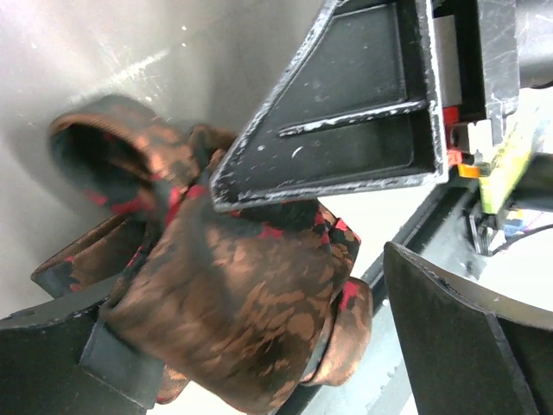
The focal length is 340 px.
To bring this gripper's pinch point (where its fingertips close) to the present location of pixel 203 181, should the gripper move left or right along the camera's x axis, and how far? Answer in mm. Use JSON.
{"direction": "left", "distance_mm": 29}

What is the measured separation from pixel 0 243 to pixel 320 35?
127 mm

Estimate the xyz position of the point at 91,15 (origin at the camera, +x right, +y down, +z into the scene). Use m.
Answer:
(-0.068, -0.069, 0.119)

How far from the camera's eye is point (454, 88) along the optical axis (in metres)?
0.11

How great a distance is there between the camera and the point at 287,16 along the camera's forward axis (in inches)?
6.70

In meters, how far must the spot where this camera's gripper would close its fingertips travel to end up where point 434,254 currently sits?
0.21

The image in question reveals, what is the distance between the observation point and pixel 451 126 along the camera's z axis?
10.9cm

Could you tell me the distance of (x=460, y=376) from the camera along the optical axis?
8.3 cm

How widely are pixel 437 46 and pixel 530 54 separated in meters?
0.03

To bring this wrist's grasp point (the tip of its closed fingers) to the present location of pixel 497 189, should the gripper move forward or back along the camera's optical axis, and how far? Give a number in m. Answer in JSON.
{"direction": "forward", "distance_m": 0.148}

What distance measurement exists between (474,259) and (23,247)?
1.245 feet

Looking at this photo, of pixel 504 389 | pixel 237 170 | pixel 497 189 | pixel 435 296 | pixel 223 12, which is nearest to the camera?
pixel 504 389

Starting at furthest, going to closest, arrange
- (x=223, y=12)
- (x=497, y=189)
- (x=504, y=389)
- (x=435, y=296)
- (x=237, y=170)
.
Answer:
(x=497, y=189)
(x=223, y=12)
(x=237, y=170)
(x=435, y=296)
(x=504, y=389)

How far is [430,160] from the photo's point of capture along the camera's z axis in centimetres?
10.1

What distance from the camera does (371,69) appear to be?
0.353 feet

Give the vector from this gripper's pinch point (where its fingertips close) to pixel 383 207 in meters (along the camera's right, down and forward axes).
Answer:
(0.074, -0.019, 0.099)

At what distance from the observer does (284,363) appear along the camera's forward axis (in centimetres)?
10.6

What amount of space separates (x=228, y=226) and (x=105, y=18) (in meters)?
0.09

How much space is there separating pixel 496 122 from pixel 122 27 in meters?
0.13

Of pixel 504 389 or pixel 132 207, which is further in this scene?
pixel 132 207

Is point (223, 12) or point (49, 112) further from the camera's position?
point (223, 12)

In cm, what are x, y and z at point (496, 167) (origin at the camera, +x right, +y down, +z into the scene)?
(18.4, -3.5, 28.5)

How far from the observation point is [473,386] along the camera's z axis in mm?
77

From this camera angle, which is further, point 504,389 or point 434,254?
point 434,254

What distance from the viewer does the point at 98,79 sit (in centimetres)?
12.3

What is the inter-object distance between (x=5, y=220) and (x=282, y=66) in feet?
0.45

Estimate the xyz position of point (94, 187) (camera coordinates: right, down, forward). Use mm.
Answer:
(-68, -8, 122)
